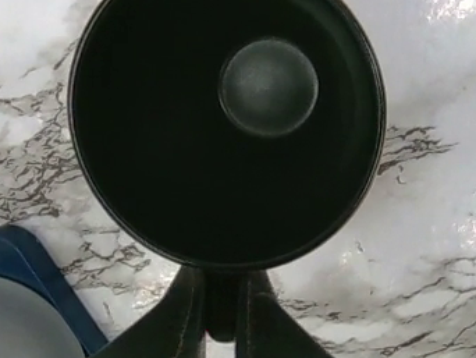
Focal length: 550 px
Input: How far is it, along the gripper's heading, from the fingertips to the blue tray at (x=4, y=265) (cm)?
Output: around 4.6 cm
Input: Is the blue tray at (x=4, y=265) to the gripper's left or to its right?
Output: left
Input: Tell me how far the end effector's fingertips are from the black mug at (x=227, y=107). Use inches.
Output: around 2.1 in
